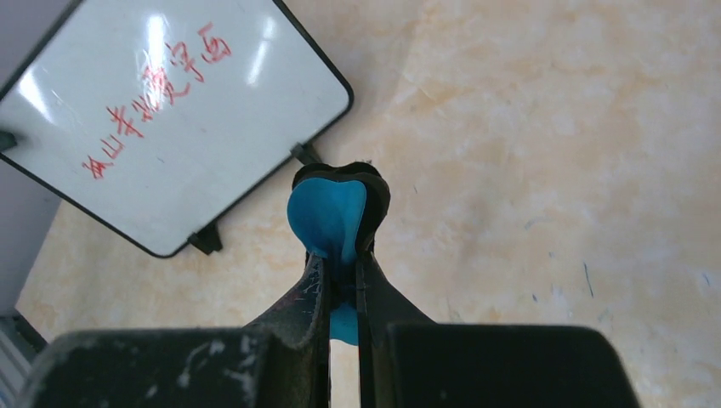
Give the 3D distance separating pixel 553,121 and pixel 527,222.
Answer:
Approximately 3.4 inches.
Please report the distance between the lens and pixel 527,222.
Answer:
Roughly 11.6 inches from the viewpoint.
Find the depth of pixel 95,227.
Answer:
21.2 inches.
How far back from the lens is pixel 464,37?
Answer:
It's 13.9 inches away.
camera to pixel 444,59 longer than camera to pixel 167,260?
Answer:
No.
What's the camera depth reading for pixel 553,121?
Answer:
11.9 inches or so.
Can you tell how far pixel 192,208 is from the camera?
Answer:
Maybe 15.5 inches.
